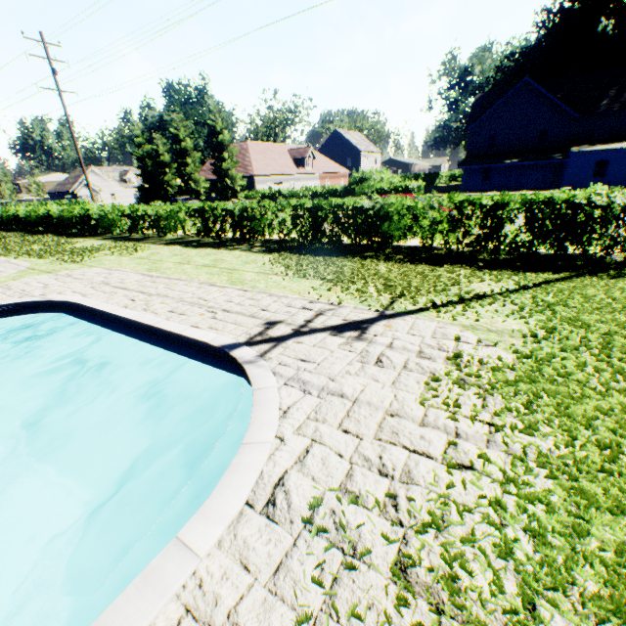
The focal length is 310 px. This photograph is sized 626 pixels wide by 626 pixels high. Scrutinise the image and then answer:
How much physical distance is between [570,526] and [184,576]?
112 inches

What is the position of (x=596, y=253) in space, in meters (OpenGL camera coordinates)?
(7.24, 1.51, -8.01)

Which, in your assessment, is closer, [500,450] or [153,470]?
[500,450]

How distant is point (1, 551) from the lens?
17.2 feet

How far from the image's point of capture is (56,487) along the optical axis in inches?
251

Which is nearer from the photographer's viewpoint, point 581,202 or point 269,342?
point 269,342

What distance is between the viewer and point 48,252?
15258 mm

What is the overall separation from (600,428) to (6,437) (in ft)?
38.5

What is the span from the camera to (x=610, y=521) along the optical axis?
7.57 feet

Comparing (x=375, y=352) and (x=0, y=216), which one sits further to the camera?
(x=0, y=216)

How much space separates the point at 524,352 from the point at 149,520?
687cm

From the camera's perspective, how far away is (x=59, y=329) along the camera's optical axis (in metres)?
8.73

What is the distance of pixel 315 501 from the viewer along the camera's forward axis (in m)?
2.61

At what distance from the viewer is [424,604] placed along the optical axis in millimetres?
1988

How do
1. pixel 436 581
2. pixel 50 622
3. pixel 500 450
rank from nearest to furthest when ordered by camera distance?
pixel 436 581 < pixel 500 450 < pixel 50 622

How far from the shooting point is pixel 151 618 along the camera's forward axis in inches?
78.2

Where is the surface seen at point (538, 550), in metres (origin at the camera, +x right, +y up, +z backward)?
(1.59, -1.67, -2.21)

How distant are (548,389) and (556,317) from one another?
2402mm

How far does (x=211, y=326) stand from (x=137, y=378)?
3168 mm

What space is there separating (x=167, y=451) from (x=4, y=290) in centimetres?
755

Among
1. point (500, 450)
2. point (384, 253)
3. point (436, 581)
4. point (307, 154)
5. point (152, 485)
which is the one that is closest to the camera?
point (436, 581)

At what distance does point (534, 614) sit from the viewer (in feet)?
6.21

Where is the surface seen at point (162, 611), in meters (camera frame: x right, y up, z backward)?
(-0.98, -1.95, -2.04)
